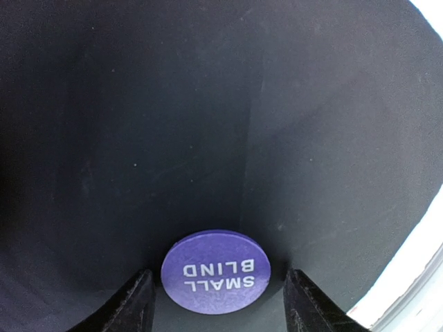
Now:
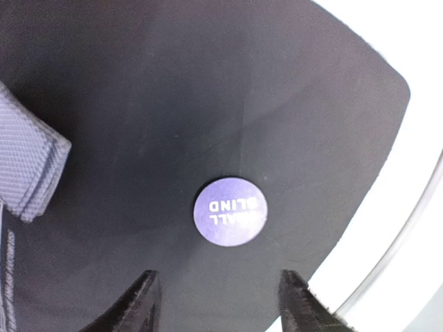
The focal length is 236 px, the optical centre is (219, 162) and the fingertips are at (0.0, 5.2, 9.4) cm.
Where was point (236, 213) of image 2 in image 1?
[223, 279]
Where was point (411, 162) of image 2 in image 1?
out of view
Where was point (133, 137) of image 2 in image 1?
[72, 166]
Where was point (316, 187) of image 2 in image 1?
[347, 234]
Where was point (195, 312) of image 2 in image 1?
out of view
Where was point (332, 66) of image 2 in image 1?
[385, 53]
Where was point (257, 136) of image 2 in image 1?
[268, 164]
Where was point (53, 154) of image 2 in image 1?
out of view
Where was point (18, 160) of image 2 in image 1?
out of view
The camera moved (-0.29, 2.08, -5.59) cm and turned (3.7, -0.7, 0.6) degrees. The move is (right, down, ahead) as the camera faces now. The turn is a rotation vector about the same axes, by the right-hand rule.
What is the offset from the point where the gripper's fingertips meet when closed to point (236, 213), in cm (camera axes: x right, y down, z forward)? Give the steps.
Match in image 1: (223, 279)
Lens distortion: noticeable, but triangulation still works here
Corrected for the turn = (223, 279) rotated by (-3.7, 0.7, -0.6) degrees = (227, 299)
Shift in y = 299 - 213 = 86 px
Pixels from centre = 299 - 162 = 137 px
Depth = (focal length × move down - pixels from centre × move ahead) / shift = (236 × 2.08 - 137 × (-5.59)) / 86 = (490.88 - (-765.83)) / 86 = 1256.71 / 86 = 14.6 cm
Right of the camera = (x - centre x) × depth / focal length = (236 - 219) × 14.6 / 236 = 1.1 cm
Down from the camera = (y - centre y) × depth / focal length = (213 - 162) × 14.6 / 236 = 3.2 cm
From the fingertips = (right, down, depth) - fingertips = (1.1, 3.2, 14.6) - (0.0, 5.2, 9.4) = (1.1, -2.0, 5.2) cm
Between the fingers? no
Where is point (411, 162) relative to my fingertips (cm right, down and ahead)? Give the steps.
Match in image 1: out of view, so can't triangulate
Depth ≈ 15.4 cm
Right of the camera ≈ 16.2 cm
Down from the camera ≈ 0.0 cm
From the fingertips = (right, down, depth) - fingertips = (16.2, 0.0, 15.4) - (0.0, 5.2, 9.4) = (16.2, -5.2, 6.0) cm
Between the fingers? no
